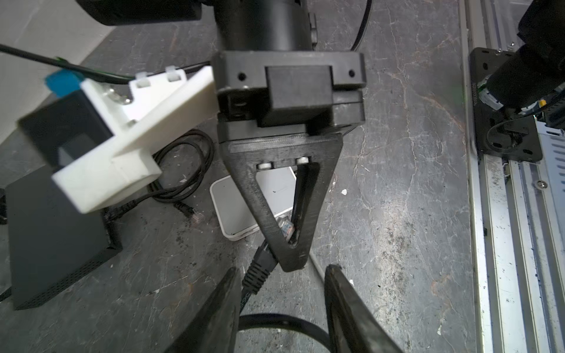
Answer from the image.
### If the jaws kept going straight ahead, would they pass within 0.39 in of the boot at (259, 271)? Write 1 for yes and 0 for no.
0

